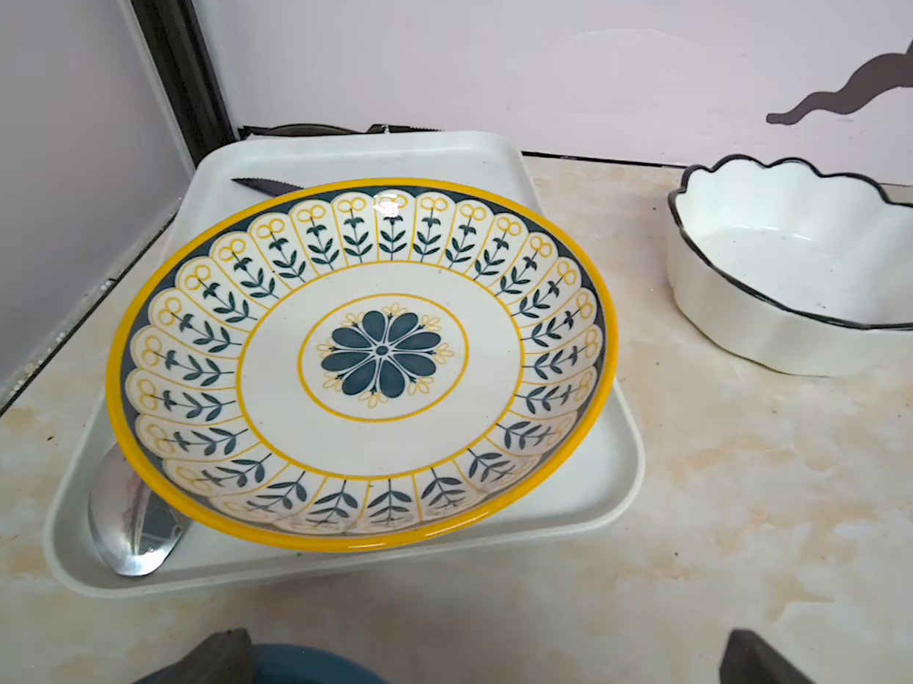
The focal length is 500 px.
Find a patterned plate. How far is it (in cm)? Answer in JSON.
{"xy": [364, 358], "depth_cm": 22.5}
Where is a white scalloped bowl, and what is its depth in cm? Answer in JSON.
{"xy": [817, 276], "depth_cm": 28.1}
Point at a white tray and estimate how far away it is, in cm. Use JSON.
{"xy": [585, 494], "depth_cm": 18.7}
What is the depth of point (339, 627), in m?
0.160
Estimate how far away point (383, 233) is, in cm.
27.7
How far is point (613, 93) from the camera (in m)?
0.387
